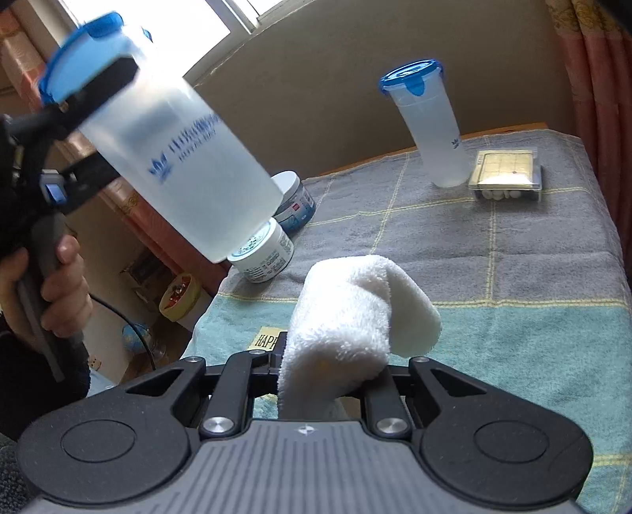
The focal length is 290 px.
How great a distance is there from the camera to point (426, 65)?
26.0 cm

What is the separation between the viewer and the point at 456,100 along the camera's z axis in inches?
21.09

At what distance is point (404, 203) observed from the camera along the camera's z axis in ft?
1.281

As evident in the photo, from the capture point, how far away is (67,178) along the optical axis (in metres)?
0.153

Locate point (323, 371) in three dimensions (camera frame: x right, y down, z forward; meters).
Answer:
(0.005, 0.028, 0.081)

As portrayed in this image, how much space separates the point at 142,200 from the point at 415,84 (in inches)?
52.32

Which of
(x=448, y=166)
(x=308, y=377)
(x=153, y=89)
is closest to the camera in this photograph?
(x=308, y=377)

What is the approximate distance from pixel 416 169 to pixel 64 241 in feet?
1.524

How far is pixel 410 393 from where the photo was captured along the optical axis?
8.4cm

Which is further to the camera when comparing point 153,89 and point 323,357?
point 153,89

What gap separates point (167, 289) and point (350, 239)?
1.330 meters

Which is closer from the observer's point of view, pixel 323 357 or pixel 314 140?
pixel 323 357

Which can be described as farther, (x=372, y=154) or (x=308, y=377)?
(x=372, y=154)

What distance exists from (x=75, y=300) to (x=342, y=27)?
715mm

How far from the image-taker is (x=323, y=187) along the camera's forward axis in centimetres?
56.0

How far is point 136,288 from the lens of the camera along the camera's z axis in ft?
4.882

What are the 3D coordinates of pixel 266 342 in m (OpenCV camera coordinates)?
(-0.049, 0.087, 0.356)

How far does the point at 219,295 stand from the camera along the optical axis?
50.0 centimetres

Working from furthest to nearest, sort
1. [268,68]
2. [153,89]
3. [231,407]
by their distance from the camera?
[268,68] → [153,89] → [231,407]

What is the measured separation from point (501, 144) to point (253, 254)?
0.418 meters

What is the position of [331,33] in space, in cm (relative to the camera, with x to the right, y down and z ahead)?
(5.8, -55.7, 51.9)

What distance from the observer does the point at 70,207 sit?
0.165 metres

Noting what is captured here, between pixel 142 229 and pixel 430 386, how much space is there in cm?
150.3
